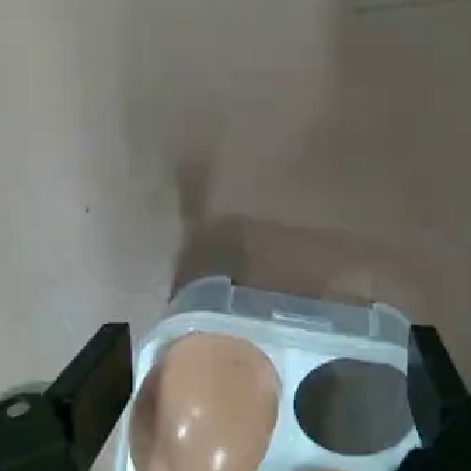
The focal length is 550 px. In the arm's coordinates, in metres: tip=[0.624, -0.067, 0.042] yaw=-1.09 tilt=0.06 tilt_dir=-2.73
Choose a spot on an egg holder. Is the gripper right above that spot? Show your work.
Egg holder: at (283, 309)
Spot straight below the gripper: (276, 312)
Offset right in the picture ≈ 0.002 m
Offset up in the picture ≈ -0.005 m
Picture right, in the arm's axes = (cos(yaw), sin(yaw)) = (cos(-1.09), sin(-1.09)) = (0.462, -0.887)
Picture up, in the arm's axes = (-sin(yaw), cos(yaw)) = (0.887, 0.462)
Move = offset right * picture right + offset up * picture up = 0.002 * (0.462, -0.887) + (-0.005) * (0.887, 0.462) = (-0.004, -0.004) m
New position = tip + move = (0.624, -0.067) + (-0.004, -0.004) = (0.620, -0.071) m
Length of the move = sqrt((-0.004)^2 + (-0.004)^2) = 0.006 m
Lined up (within 0.02 m)? 0.006 < 0.02, so yes
